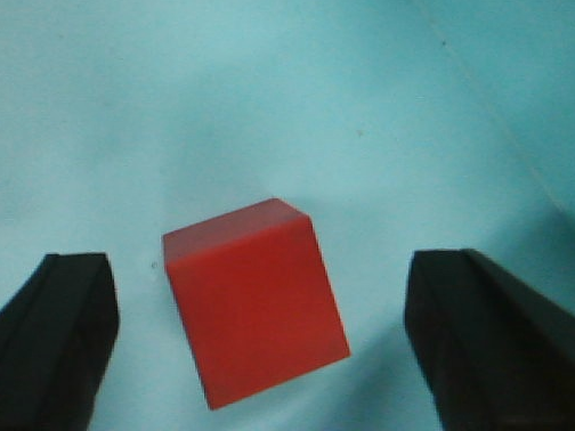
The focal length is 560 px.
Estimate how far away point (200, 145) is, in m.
0.169
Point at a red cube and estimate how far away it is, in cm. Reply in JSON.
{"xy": [246, 274], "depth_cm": 13.5}
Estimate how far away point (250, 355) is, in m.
0.134
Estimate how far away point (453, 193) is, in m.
0.186
